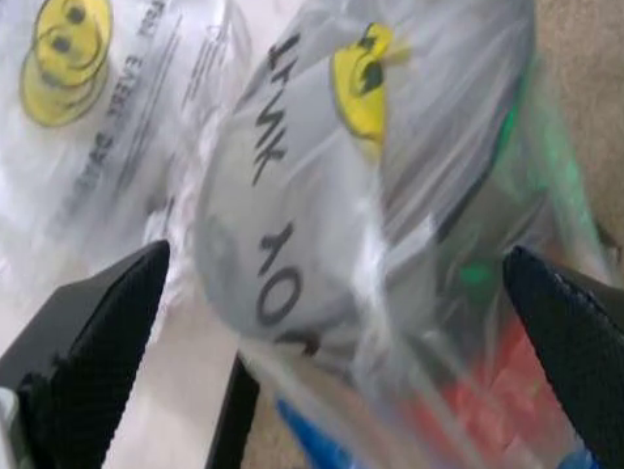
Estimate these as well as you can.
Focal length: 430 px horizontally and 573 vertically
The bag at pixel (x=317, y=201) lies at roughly 218 millimeters from the camera.
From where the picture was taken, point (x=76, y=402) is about 77 millimeters away.
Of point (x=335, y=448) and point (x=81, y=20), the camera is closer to point (x=335, y=448).
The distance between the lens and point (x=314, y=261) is 209 millimeters.
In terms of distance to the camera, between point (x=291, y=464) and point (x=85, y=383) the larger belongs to point (x=291, y=464).
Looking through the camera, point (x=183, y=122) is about 450 millimeters away.
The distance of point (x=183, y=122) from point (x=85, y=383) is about 397 millimeters.
